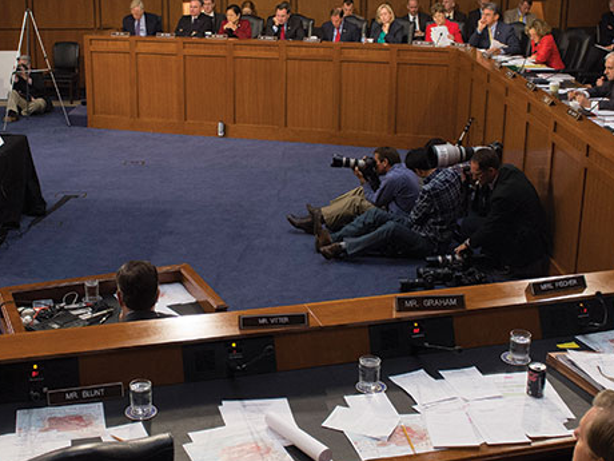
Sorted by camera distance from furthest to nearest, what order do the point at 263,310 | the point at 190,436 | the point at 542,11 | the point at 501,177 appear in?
the point at 542,11
the point at 501,177
the point at 263,310
the point at 190,436

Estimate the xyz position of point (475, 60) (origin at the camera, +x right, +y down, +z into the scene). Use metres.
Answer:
(1.61, -1.63, 8.76)

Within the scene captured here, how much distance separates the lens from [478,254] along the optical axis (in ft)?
21.2

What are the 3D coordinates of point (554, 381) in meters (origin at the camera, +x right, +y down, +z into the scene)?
(0.84, 0.51, 3.13)

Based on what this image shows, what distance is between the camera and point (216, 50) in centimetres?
1012

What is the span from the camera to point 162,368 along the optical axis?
9.92ft

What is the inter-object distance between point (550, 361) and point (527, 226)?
271 cm

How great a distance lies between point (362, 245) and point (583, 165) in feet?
5.05

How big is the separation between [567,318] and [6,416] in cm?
204

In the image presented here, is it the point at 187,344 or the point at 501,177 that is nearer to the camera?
the point at 187,344

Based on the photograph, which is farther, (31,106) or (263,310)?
(31,106)

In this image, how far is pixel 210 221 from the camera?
718 cm

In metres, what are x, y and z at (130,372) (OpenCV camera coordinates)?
(-0.59, 0.47, 2.98)

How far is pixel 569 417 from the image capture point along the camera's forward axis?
9.50ft

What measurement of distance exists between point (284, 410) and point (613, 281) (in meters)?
1.52

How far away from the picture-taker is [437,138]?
9.50m

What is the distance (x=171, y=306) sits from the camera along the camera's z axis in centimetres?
418

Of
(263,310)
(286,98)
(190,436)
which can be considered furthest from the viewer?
(286,98)

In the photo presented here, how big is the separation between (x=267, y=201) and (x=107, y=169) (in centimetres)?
197

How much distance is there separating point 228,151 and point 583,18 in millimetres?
6056

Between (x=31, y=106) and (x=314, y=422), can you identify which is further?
(x=31, y=106)

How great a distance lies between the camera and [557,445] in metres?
2.73

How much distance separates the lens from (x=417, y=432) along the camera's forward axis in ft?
9.12
